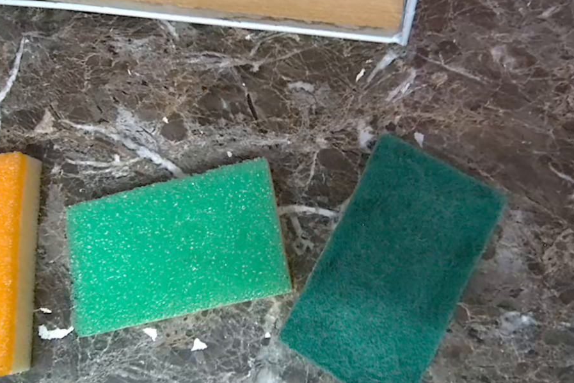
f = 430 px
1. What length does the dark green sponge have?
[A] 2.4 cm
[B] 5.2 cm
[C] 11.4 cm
C
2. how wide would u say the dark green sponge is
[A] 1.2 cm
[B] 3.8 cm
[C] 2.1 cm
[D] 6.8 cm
D
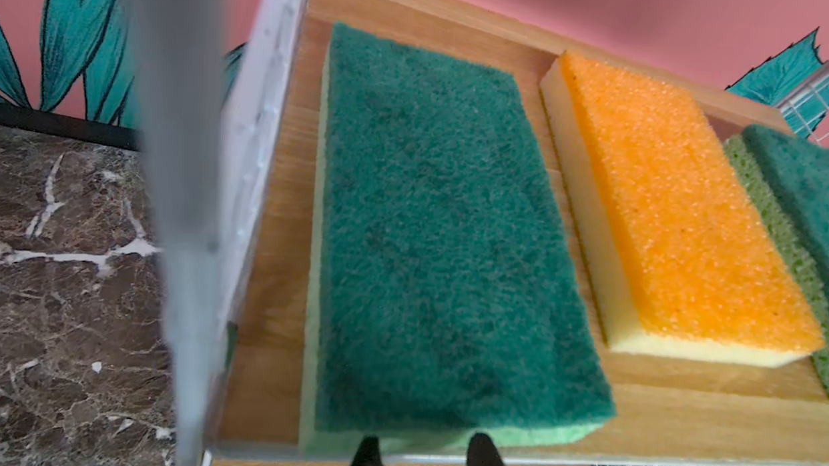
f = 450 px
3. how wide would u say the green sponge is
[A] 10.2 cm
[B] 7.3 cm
B
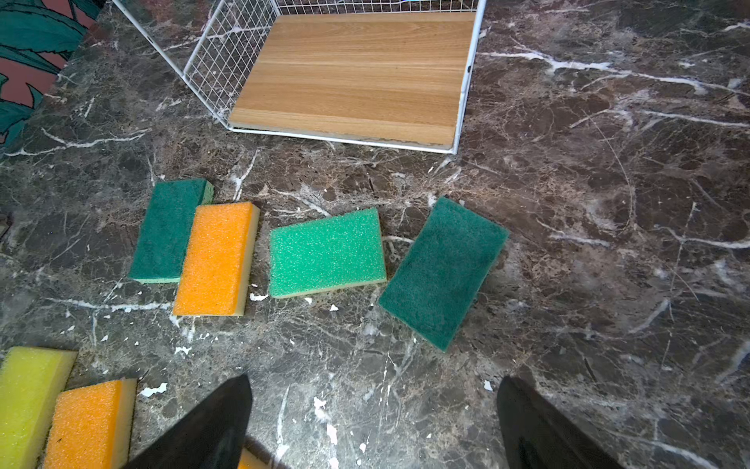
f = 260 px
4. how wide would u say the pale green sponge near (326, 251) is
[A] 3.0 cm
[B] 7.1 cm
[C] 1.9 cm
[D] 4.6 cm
B
